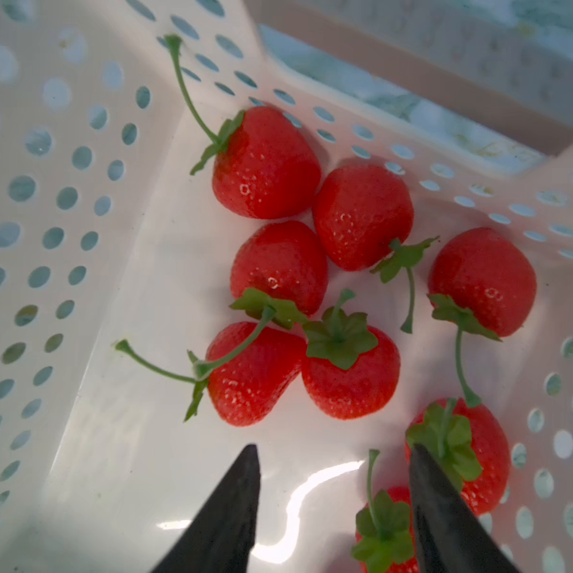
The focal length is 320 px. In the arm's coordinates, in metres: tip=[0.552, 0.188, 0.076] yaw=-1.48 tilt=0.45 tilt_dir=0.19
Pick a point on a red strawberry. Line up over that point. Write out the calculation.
Red strawberry: pixel (350, 366)
Going straight down, the gripper lands at: (329, 423)
Gap right in the picture ≈ 0.007 m
Gap up in the picture ≈ 0.021 m
Picture right, in the arm's axes = (cos(yaw), sin(yaw)) = (cos(-1.48), sin(-1.48)) = (0.091, -0.996)
Picture up, in the arm's axes = (-sin(yaw), cos(yaw)) = (0.996, 0.091)
Move = gap right × picture right + gap up × picture up = 0.007 × (0.091, -0.996) + 0.021 × (0.996, 0.091) = (0.022, -0.005) m
New position = tip + move = (0.552, 0.188) + (0.022, -0.005) = (0.574, 0.183) m
Length of the move = √(0.022² + (-0.005)²) = 0.023 m
Lined up before moving (within 0.02 m)? 0.023 ≥ 0.02, so no
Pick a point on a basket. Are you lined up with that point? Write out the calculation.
Basket: pixel (41, 239)
Going straight down, the gripper lands at: (329, 423)
Gap right in the picture ≈ -0.102 m
Gap up in the picture ≈ 0.063 m
Picture right, in the arm's axes = (cos(yaw), sin(yaw)) = (cos(-1.48), sin(-1.48)) = (0.091, -0.996)
Picture up, in the arm's axes = (-sin(yaw), cos(yaw)) = (0.996, 0.091)
Move = gap right × picture right + gap up × picture up = -0.102 × (0.091, -0.996) + 0.063 × (0.996, 0.091) = (0.053, 0.107) m
New position = tip + move = (0.552, 0.188) + (0.053, 0.107) = (0.605, 0.295) m
Length of the move = √(0.053² + 0.107²) = 0.119 m
Lined up (within 0.02 m)? 0.119 ≥ 0.02, so no
